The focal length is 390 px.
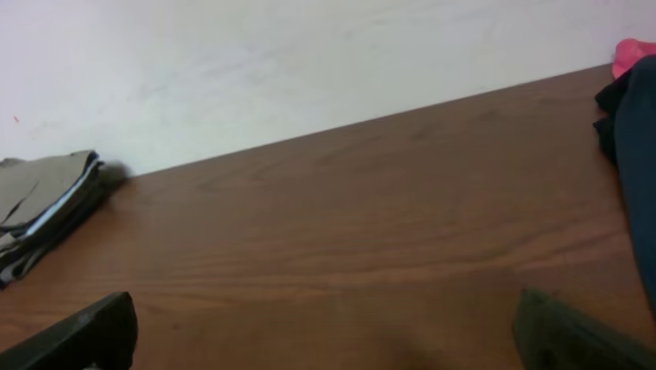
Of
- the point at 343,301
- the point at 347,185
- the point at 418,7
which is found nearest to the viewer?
the point at 343,301

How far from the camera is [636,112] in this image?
366mm

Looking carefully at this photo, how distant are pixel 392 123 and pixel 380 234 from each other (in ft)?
0.805

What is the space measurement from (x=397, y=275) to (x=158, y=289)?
25.8 cm

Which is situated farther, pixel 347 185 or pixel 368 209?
pixel 347 185

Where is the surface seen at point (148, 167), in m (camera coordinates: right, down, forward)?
(-0.333, -0.032, 0.705)

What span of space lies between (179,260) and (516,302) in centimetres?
35.3

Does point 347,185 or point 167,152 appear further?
point 167,152

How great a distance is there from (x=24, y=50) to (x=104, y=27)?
15.9 cm

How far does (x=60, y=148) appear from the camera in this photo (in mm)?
706

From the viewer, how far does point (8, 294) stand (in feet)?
1.641

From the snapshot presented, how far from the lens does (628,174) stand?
324mm

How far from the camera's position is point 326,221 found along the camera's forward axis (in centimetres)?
42.2

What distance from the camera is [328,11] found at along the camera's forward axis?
51.7cm

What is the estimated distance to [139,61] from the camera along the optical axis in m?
0.588

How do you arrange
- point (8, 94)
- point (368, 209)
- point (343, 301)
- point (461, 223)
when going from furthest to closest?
point (8, 94)
point (368, 209)
point (461, 223)
point (343, 301)

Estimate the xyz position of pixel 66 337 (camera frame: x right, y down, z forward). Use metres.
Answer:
(-0.050, 0.029, 0.072)

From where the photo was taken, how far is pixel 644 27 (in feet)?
1.639

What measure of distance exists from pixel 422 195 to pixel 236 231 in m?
0.221

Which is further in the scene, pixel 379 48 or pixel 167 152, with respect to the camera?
pixel 167 152

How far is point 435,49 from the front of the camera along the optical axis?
1.758 ft

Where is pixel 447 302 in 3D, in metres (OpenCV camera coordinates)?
(0.089, 0.088, 0.289)

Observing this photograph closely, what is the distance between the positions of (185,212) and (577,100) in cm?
53.2
